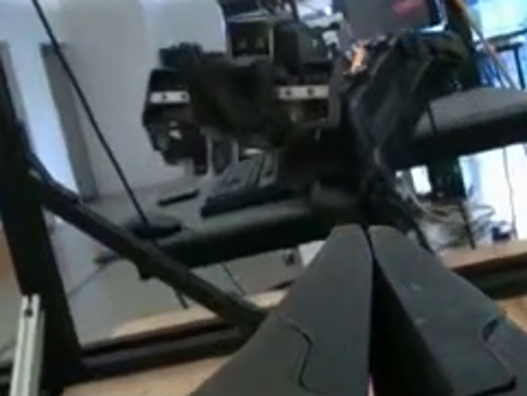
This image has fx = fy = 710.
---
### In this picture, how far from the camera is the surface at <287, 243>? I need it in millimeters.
1100

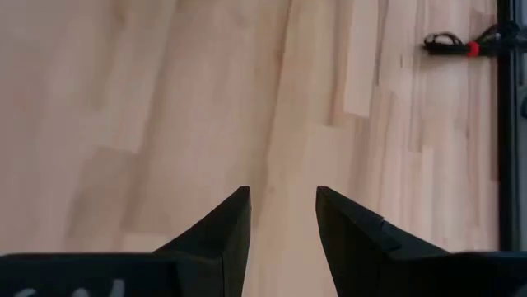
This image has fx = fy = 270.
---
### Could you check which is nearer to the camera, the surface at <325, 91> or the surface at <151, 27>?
surface at <151, 27>

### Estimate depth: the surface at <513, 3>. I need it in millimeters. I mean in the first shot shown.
5028

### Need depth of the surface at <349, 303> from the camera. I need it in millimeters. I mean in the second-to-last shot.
78

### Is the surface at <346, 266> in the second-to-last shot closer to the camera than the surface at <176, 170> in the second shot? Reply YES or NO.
YES

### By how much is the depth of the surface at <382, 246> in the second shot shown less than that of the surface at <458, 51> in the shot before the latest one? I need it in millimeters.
802

